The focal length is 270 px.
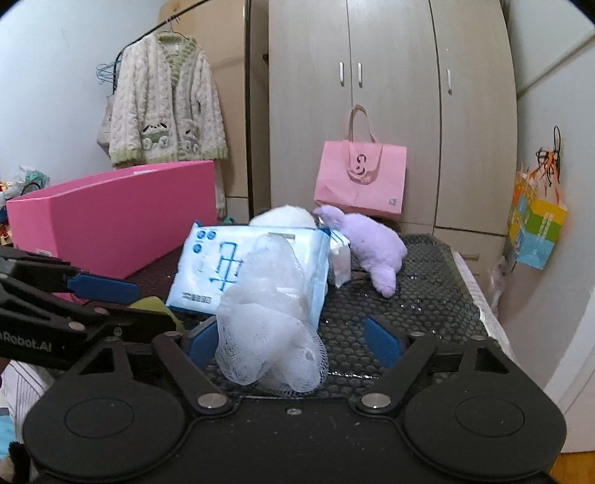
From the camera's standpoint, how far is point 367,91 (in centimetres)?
89.2

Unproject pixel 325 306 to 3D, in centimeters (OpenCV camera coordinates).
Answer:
(2.7, 4.0, 22.9)

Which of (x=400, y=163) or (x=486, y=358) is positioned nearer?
(x=486, y=358)

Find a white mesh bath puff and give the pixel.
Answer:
(268, 328)

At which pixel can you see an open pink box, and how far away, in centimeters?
[112, 215], 24.1 centimeters

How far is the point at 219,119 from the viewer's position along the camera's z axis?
112.4 centimetres

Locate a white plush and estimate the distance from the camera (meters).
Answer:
[283,217], 0.239 meters

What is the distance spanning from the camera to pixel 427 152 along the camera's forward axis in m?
0.906

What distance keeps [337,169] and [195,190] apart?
68.0cm

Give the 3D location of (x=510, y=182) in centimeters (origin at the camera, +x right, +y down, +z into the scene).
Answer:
(86.1, -30.2, 82.0)

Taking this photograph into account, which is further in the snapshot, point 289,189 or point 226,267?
point 289,189

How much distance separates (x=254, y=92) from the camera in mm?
1179

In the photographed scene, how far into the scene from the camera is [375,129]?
37.01 inches

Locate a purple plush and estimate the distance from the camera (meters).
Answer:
[372, 249], 0.250 meters

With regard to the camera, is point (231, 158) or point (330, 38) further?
point (231, 158)

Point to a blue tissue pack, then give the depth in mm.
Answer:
[208,267], 212 mm

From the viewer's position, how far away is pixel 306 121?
1012mm

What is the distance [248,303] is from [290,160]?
3.419 feet

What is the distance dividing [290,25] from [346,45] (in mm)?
268

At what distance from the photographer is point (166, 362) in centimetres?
7.2

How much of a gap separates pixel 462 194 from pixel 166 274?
3.441ft

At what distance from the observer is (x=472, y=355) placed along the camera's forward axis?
0.071 m
